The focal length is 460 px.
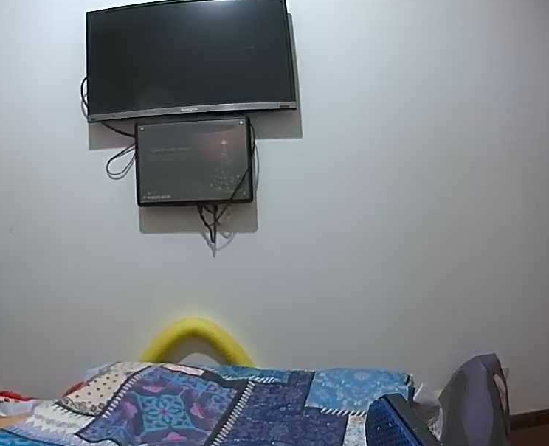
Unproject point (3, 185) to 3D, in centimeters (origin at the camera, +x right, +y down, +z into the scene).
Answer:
(-102.0, -16.7, 152.2)

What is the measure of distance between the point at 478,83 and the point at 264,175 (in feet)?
3.060

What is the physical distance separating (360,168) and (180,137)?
0.628m

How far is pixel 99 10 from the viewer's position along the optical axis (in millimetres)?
1460

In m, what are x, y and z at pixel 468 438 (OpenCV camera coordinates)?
(0.713, 0.707, 1.363)

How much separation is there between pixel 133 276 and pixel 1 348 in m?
0.650

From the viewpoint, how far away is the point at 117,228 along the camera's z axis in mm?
1554

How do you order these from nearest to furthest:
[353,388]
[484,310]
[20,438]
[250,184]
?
[20,438] < [353,388] < [250,184] < [484,310]

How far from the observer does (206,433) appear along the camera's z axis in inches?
27.43

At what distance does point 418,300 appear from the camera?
5.299 ft

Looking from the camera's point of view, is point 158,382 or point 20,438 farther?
point 158,382

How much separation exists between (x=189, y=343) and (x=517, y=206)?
1369mm

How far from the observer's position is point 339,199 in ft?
5.214

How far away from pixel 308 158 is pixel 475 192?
65.6 centimetres

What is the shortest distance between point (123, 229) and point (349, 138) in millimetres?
861

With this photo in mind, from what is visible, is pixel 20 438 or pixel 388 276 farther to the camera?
pixel 388 276

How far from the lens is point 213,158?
1.490 metres

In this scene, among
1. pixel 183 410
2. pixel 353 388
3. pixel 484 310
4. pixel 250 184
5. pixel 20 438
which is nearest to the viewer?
pixel 20 438

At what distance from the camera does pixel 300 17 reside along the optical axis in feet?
5.142

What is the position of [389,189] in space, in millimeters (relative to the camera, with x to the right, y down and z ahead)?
(415, -125, 1596)

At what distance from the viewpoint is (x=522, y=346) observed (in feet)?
5.426

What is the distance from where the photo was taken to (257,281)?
158.5 cm

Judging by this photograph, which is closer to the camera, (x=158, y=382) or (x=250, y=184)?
(x=158, y=382)
